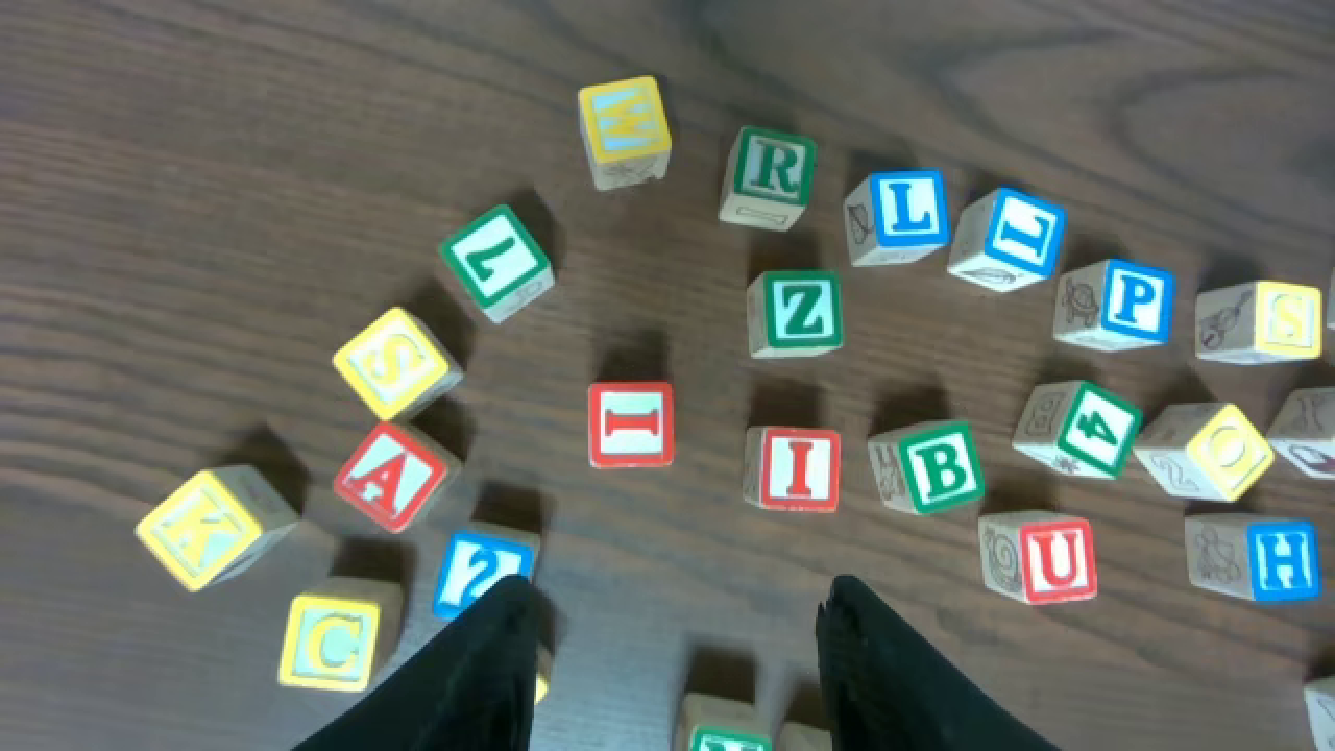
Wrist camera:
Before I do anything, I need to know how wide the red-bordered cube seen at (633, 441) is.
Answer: around 1.2 in
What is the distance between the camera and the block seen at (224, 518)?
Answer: around 9.0 in
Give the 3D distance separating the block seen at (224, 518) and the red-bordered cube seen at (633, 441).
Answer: around 5.6 in
